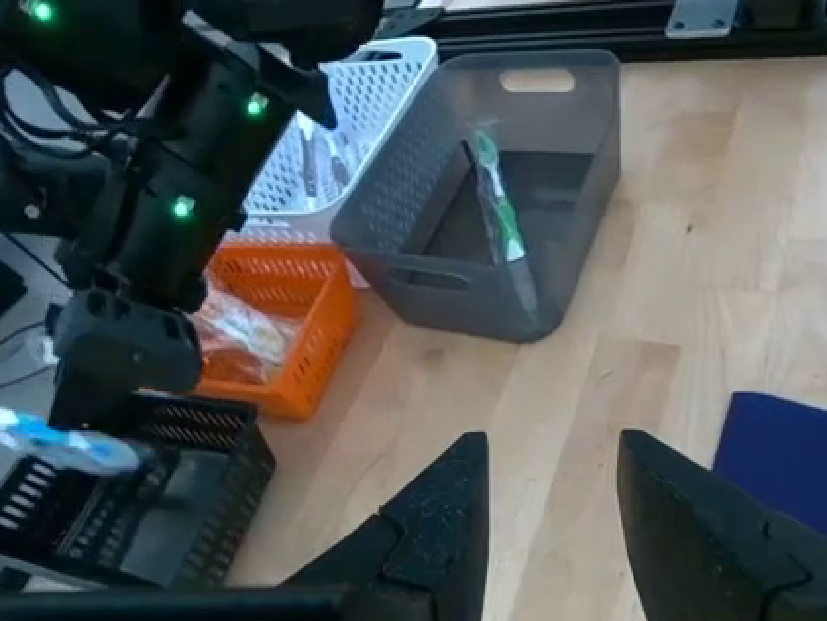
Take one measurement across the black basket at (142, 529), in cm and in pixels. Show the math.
Physical size ≈ 15.3 cm
Opposite edges: (4, 479), (260, 502)
Size in pixels = √((260 - 4)² + (502 - 479)²) = 257 px
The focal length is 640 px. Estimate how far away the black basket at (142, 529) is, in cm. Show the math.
Distance = focal length × physical size / size in pixels = 640 × 15.3 / 257 = 38.1 cm
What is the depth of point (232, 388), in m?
0.359
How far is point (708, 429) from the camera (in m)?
0.328
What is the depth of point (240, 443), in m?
0.346
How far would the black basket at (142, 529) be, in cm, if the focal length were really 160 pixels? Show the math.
Distance = focal length × physical size / size in pixels = 160 × 15.3 / 257 = 9.5 cm
